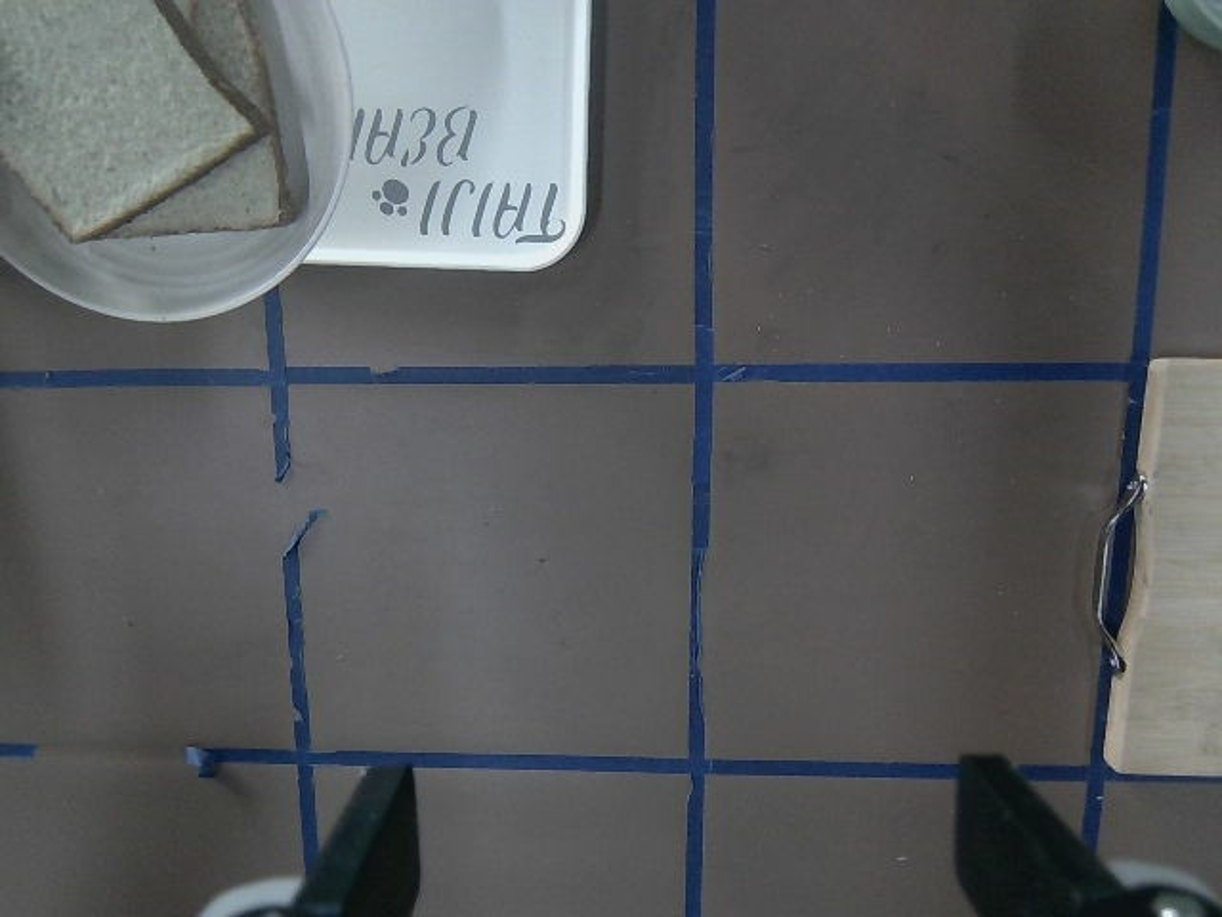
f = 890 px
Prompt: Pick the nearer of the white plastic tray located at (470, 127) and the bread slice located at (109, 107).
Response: the bread slice

